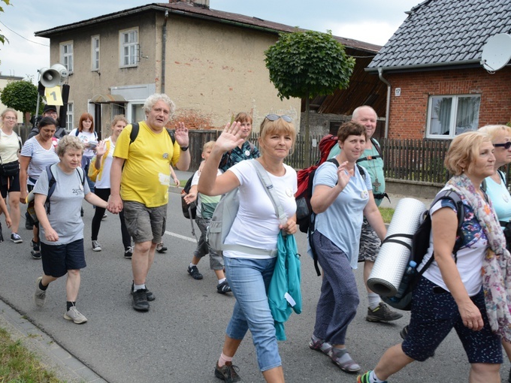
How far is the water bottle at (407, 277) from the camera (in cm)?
297.7
